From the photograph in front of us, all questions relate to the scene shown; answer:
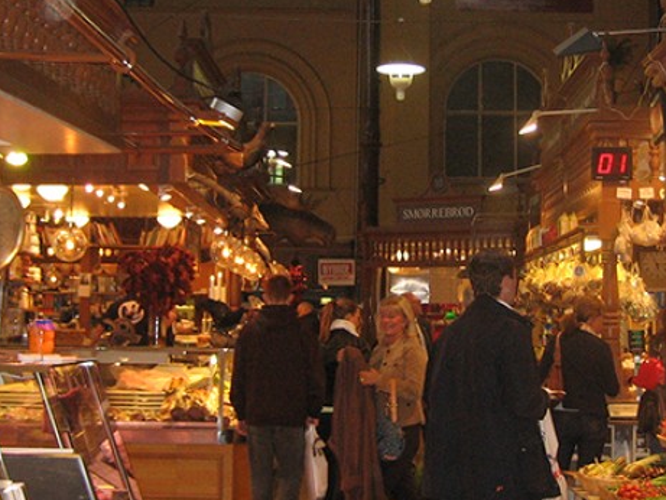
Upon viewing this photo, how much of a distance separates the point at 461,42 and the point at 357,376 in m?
15.8

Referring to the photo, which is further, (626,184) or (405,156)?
(405,156)

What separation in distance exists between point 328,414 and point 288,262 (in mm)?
14077

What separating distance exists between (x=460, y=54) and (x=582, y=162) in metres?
10.8

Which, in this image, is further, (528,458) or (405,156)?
(405,156)

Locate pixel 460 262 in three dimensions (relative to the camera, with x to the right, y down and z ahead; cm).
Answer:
(211, 20, 1956)

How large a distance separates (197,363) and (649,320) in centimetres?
398

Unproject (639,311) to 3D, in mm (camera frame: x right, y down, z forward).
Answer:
(2652, 531, 10121)

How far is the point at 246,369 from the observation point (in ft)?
25.3

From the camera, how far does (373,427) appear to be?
697cm

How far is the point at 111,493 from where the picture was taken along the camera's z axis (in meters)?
5.40

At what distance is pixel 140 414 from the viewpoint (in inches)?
337

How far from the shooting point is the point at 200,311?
14.4m

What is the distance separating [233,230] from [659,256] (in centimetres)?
527

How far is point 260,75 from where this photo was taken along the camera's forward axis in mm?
22182

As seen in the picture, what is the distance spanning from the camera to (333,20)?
21704 millimetres

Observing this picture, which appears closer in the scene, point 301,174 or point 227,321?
point 227,321

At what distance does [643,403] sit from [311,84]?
47.3 ft

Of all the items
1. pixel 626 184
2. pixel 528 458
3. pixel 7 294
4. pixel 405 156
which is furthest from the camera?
pixel 405 156

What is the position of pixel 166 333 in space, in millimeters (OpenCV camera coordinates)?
(-1336, 671, 9582)

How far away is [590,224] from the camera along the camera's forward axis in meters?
11.5

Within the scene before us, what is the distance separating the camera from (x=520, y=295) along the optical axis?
14610 mm

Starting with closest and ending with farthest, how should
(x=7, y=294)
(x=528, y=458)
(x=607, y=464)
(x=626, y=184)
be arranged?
(x=528, y=458), (x=607, y=464), (x=626, y=184), (x=7, y=294)
